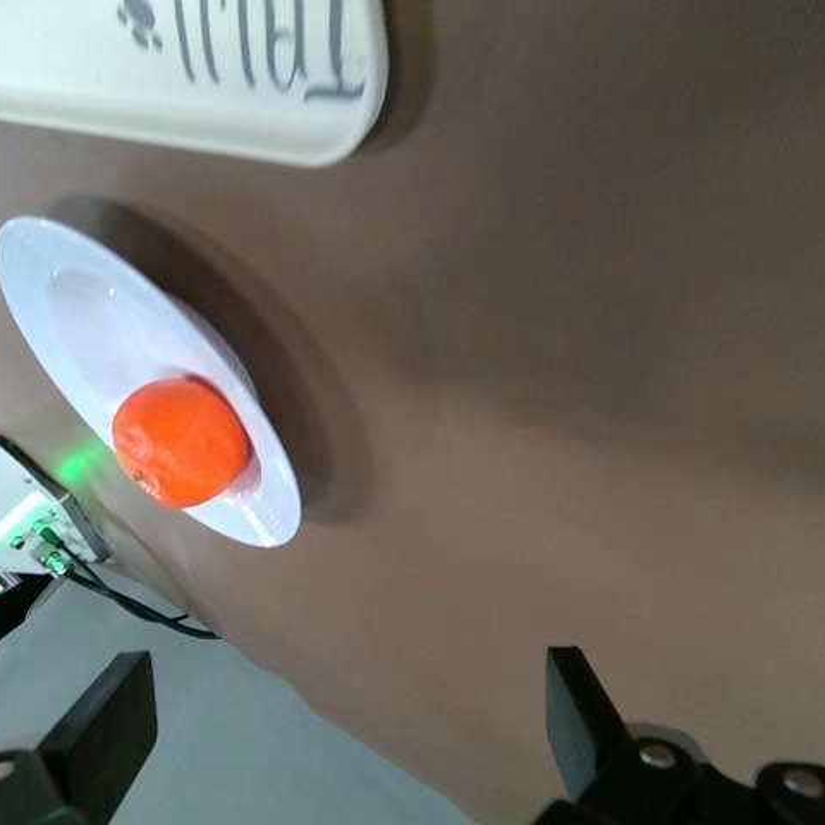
(1) Splitting the photo into two halves along a vertical line through the gripper, is the orange located at (x=179, y=439) found in the right or left part?
Solution: Left
(2) To extend this photo's scene beyond the orange located at (x=179, y=439), continuing away from the gripper, should I add canvas on the left or right edge?
Solution: Left
